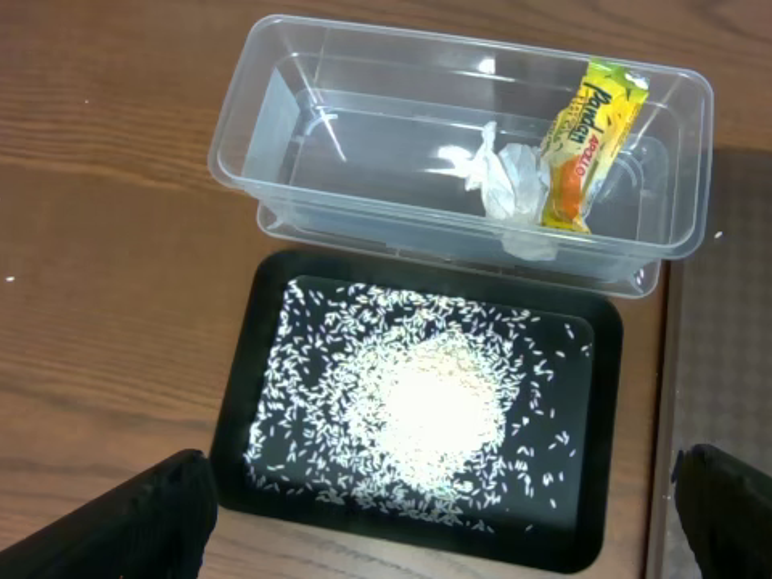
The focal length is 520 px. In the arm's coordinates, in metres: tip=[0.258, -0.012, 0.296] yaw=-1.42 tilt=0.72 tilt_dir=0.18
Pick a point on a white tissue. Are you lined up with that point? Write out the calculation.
White tissue: at (510, 179)
Going straight down, the gripper lands at: (448, 441)
Gap right in the image: about 0.044 m
Gap up in the image: about 0.189 m
Image right, in the arm's axes = (cos(yaw), sin(yaw)) = (cos(-1.42), sin(-1.42)) = (0.150, -0.989)
Image up, in the arm's axes = (-sin(yaw), cos(yaw)) = (0.989, 0.150)
Move = gap right * image right + gap up * image up = 0.044 * (0.150, -0.989) + 0.189 * (0.989, 0.150) = (0.194, -0.015) m
New position = tip + move = (0.258, -0.012) + (0.194, -0.015) = (0.452, -0.027) m
Distance to move = sqrt(0.194^2 + (-0.015)^2) = 0.195 m
Lined up (within 0.02 m)? 0.195 >= 0.02, so no
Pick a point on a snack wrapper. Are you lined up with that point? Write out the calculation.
Snack wrapper: at (583, 143)
Going straight down, the gripper lands at: (448, 441)
Gap right in the image: about 0.096 m
Gap up in the image: about 0.212 m
Image right, in the arm's axes = (cos(yaw), sin(yaw)) = (cos(-1.42), sin(-1.42)) = (0.150, -0.989)
Image up, in the arm's axes = (-sin(yaw), cos(yaw)) = (0.989, 0.150)
Move = gap right * image right + gap up * image up = 0.096 * (0.150, -0.989) + 0.212 * (0.989, 0.150) = (0.224, -0.063) m
New position = tip + move = (0.258, -0.012) + (0.224, -0.063) = (0.482, -0.075) m
Distance to move = sqrt(0.224^2 + (-0.063)^2) = 0.233 m
Lined up (within 0.02 m)? 0.233 >= 0.02, so no
